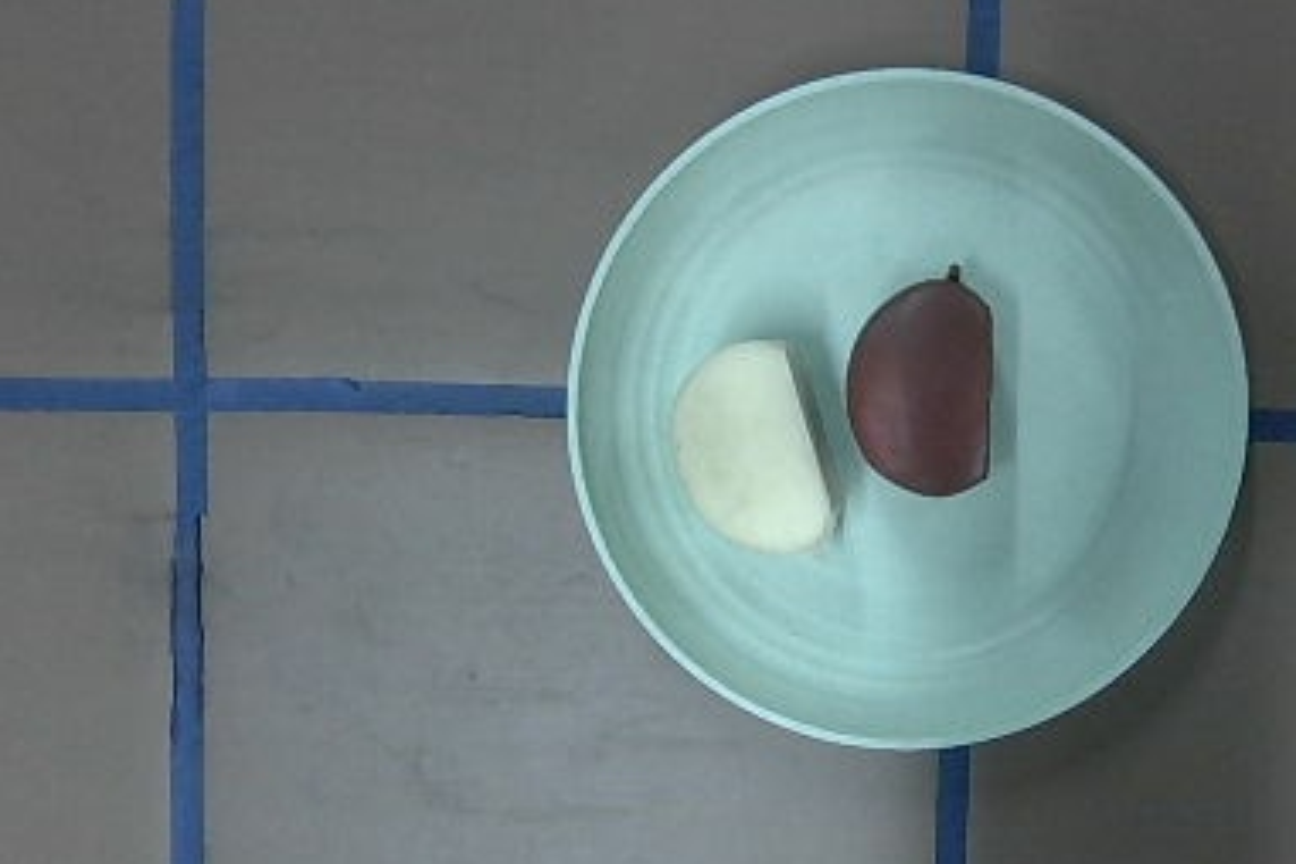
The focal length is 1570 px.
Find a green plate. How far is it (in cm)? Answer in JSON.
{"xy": [954, 620], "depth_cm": 48.9}
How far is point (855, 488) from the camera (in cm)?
48.7
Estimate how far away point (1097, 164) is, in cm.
46.1
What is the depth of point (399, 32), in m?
0.481
